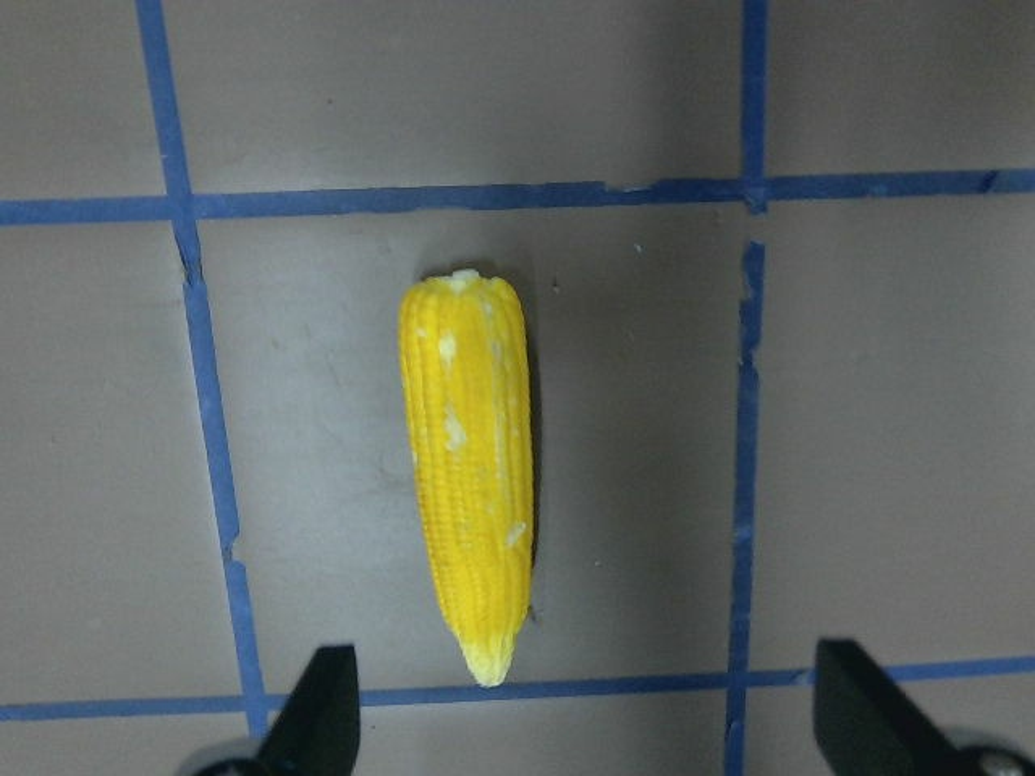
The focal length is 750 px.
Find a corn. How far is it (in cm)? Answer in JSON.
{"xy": [461, 324], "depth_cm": 27.6}
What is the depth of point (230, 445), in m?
0.334
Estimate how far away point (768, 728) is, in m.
0.385
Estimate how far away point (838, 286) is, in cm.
32.6
